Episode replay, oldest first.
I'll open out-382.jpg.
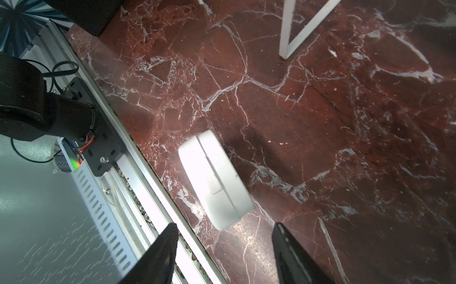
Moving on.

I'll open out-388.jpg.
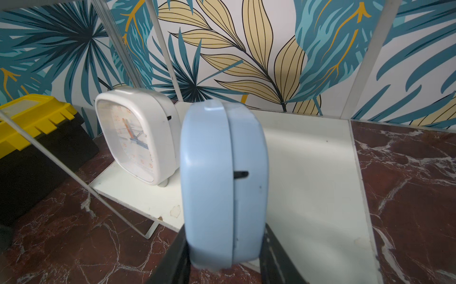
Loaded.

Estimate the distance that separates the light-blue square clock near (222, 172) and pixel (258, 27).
50.0 centimeters
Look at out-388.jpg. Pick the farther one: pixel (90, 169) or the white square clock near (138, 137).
pixel (90, 169)
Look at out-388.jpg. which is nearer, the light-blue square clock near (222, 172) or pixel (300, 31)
the light-blue square clock near (222, 172)
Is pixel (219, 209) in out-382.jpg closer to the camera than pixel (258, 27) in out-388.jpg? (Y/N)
Y
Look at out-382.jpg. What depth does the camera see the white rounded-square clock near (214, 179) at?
13.6 centimeters
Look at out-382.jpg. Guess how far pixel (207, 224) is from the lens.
22.6 centimeters
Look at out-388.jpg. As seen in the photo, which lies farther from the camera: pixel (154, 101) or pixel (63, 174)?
pixel (63, 174)
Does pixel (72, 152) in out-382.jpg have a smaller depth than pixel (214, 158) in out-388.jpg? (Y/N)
N
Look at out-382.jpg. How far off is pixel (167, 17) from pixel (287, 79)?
24.7 centimeters
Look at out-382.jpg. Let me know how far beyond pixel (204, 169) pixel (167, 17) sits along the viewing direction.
15.8 centimeters
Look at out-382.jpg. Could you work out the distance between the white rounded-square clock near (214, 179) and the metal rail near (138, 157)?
19.3 centimeters
